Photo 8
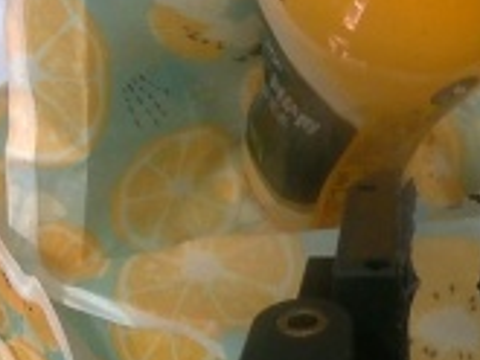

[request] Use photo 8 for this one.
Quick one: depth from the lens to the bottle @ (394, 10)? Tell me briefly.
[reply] Depth: 11.3 centimetres.
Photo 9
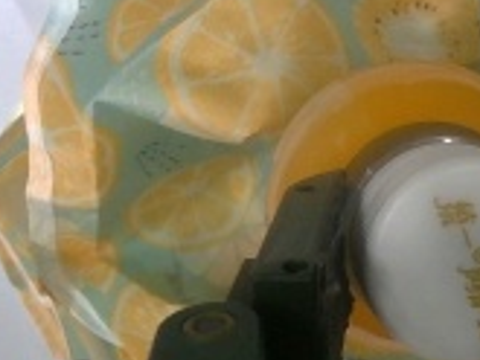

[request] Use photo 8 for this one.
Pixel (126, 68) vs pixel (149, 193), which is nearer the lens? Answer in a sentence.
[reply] That would be pixel (126, 68).
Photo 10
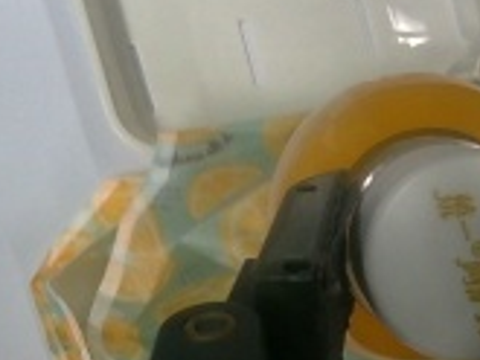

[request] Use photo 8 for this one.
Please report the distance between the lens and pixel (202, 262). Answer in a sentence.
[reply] It's about 17.2 centimetres away.
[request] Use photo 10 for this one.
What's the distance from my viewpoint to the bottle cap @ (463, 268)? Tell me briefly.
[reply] Close to 8.4 centimetres.
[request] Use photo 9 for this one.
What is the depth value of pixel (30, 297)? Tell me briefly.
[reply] About 25.6 centimetres.
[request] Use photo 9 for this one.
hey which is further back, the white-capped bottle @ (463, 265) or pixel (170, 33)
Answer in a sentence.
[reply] I'd go with pixel (170, 33).
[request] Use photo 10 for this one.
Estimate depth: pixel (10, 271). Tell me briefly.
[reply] Somewhere near 33.3 centimetres.
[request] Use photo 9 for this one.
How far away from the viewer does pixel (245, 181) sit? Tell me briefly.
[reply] About 24.2 centimetres.
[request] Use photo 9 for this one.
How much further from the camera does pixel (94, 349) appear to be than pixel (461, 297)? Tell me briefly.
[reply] 14.2 centimetres farther.
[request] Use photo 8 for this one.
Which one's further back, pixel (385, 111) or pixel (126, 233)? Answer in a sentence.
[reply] Pixel (126, 233) is the more distant one.
